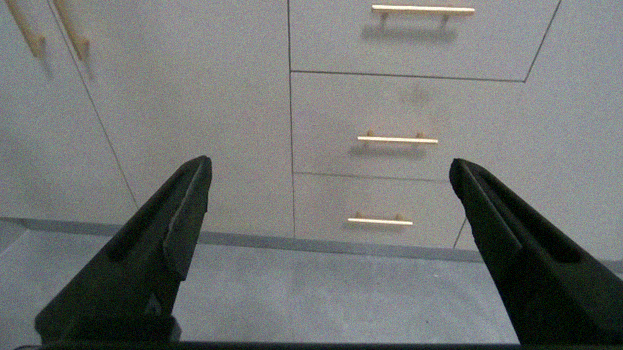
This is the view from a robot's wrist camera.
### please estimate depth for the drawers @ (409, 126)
Approximately 24.4 in

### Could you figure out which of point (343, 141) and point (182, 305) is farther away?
Point (182, 305)

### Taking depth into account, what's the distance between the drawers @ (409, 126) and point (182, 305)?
Approximately 27.8 in

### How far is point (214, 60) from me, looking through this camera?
Approximately 22.6 in

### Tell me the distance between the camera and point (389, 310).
Approximately 32.1 in

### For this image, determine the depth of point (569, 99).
Approximately 22.2 in

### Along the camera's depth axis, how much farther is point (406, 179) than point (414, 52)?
Approximately 6.2 in

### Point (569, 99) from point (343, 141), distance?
Approximately 16.3 in

